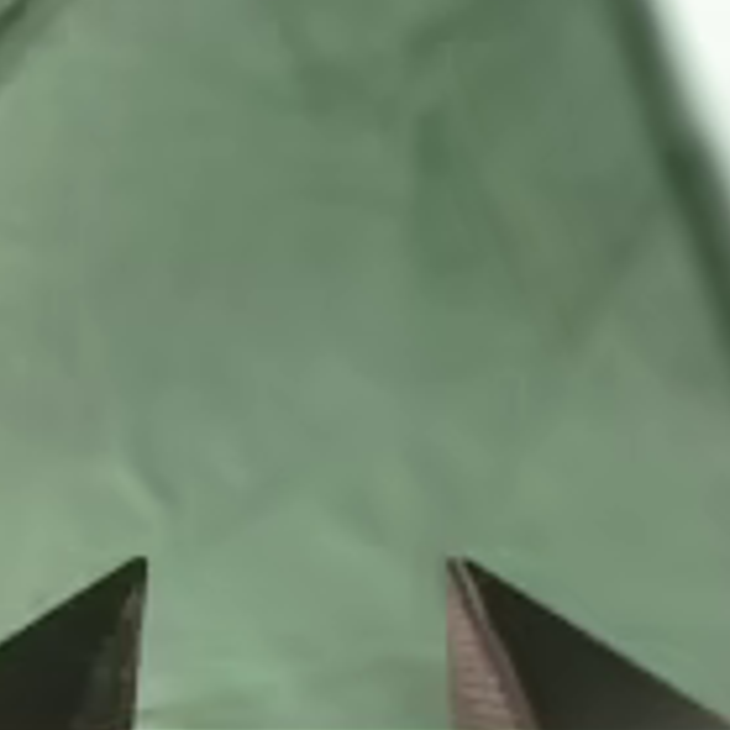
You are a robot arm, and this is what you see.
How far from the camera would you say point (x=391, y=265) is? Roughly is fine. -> ~24 cm
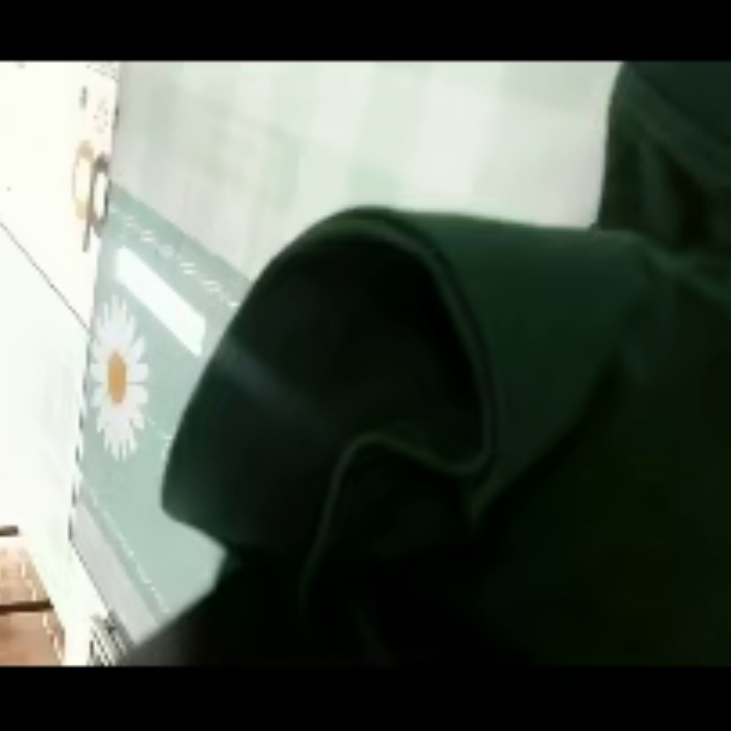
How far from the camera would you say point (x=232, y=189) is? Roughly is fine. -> ~46 cm
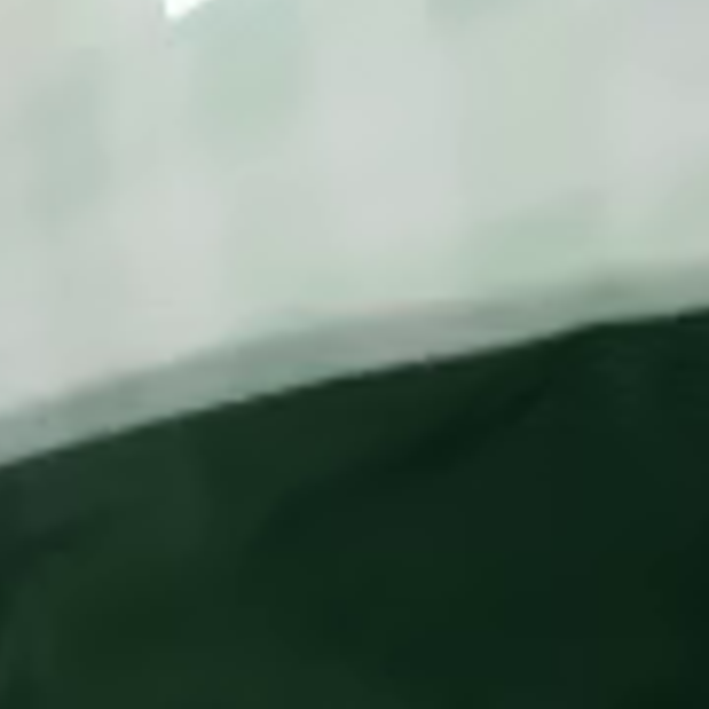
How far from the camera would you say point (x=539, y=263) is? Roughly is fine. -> ~35 cm
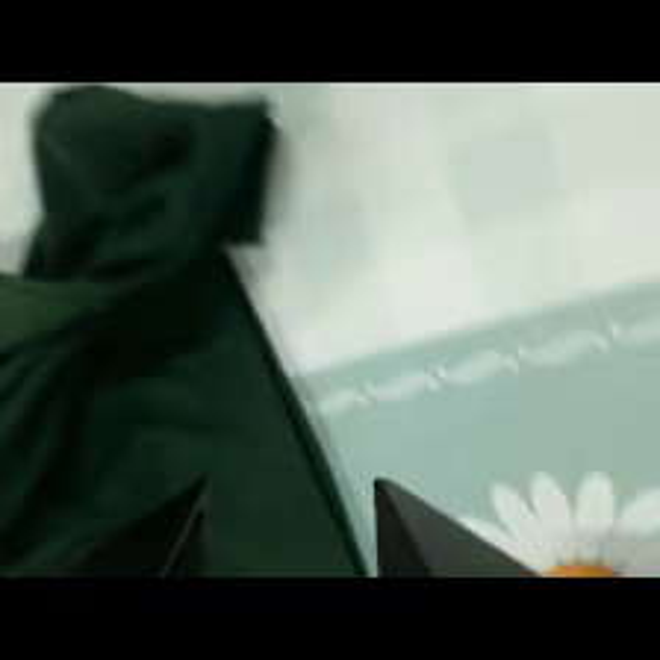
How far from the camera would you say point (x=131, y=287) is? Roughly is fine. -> ~34 cm
